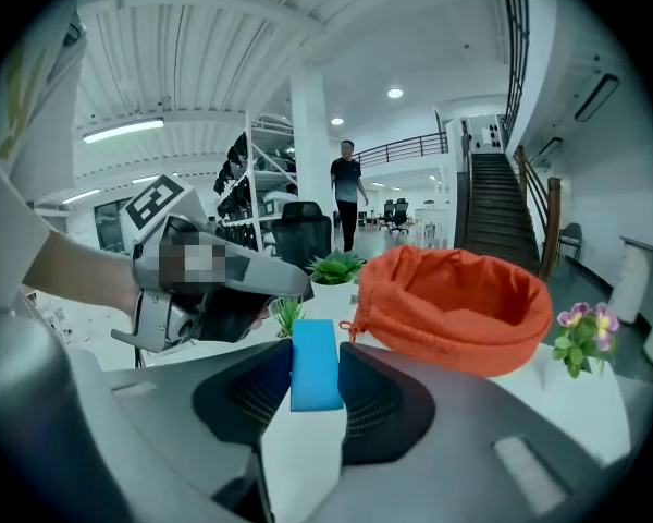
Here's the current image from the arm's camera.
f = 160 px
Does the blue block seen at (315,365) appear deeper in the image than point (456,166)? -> nope
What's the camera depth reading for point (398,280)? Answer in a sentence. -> The depth is 0.21 metres.
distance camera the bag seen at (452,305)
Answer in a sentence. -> That's 0.20 metres.
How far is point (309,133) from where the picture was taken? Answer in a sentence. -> I'd say 1.30 metres.
